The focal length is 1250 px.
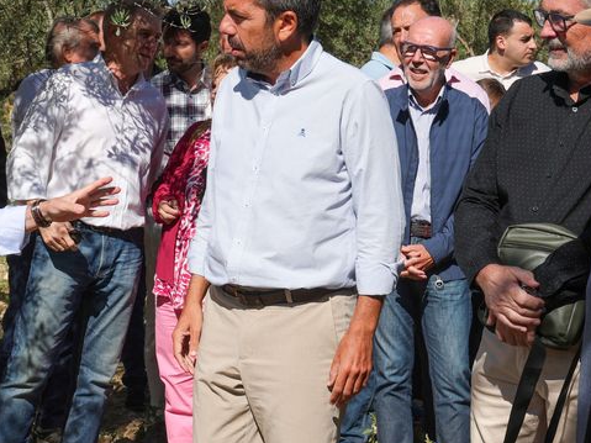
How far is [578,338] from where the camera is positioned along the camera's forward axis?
3960 millimetres

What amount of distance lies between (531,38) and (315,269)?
511 centimetres

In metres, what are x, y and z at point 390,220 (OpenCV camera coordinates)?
(0.32, 0.00, 4.24)

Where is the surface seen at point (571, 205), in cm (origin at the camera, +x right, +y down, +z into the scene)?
(94, -5, 428)

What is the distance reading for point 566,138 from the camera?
14.3 feet

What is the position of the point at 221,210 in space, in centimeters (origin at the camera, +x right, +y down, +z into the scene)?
(-26, -4, 439)

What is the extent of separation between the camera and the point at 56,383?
7.61 metres

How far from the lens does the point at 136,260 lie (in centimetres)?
646

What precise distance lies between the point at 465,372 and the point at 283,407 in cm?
237

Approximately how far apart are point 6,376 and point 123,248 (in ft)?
2.94

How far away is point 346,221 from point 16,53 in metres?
4.38

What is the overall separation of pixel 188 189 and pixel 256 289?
86.7 inches

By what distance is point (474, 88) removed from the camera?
6.86 m

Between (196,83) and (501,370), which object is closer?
(501,370)

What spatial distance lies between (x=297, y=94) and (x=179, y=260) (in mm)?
2452

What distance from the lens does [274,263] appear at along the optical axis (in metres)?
4.21

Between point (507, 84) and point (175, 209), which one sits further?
point (507, 84)

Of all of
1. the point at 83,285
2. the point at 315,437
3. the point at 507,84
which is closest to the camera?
the point at 315,437

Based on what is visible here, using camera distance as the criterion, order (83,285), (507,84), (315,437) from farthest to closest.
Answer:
(507,84), (83,285), (315,437)

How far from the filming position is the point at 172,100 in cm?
720

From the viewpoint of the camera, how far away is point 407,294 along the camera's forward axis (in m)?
6.68

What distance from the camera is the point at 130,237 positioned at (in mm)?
6439

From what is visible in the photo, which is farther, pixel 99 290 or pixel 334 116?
pixel 99 290
